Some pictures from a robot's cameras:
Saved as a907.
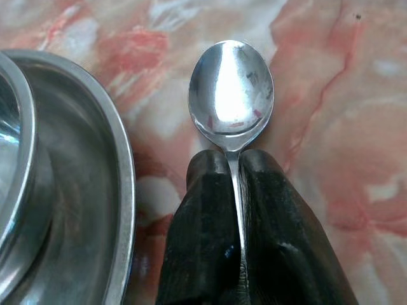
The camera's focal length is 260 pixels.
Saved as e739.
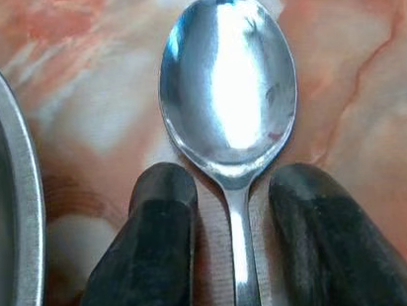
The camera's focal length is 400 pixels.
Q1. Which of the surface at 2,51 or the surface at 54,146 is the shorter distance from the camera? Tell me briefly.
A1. The surface at 54,146, I think.

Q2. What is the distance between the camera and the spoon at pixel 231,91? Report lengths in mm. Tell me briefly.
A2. Close to 122 millimeters.

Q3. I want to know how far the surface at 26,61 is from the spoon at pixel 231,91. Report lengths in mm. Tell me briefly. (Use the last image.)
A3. Estimated: 75 millimeters.

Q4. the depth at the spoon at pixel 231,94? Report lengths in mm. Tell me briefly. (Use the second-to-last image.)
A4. Depth: 104 millimeters.

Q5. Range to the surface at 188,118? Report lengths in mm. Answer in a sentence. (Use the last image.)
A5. I'd estimate 126 millimeters.

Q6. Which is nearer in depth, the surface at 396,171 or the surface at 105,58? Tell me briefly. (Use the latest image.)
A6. The surface at 396,171, I think.

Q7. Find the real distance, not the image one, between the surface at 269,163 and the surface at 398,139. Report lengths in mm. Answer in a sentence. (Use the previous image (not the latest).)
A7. It comes to 63 millimeters.

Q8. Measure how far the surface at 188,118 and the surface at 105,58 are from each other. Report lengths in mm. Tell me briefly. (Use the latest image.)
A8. 35 millimeters

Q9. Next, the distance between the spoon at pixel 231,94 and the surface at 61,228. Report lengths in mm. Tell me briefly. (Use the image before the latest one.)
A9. Approximately 89 millimeters.

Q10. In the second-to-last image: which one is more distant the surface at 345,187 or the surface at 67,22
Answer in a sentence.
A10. That's the surface at 67,22.

